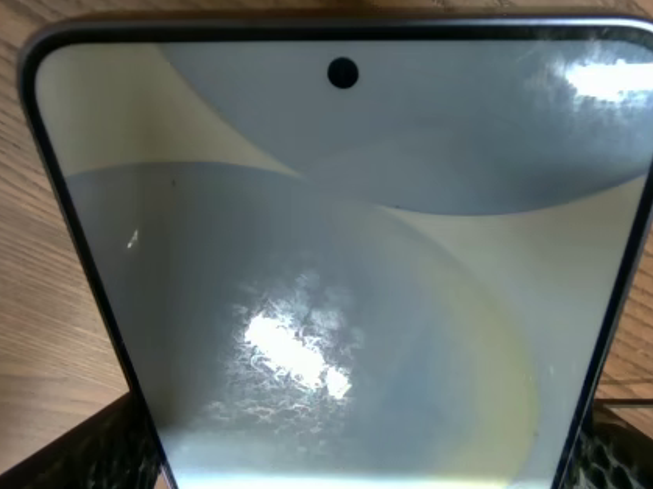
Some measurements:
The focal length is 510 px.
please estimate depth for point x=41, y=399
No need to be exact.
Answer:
27 cm
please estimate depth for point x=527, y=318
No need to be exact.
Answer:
7 cm
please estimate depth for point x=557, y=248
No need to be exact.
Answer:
6 cm
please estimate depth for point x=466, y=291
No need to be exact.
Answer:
7 cm
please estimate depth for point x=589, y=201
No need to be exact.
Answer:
6 cm
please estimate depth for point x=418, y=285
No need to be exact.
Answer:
7 cm
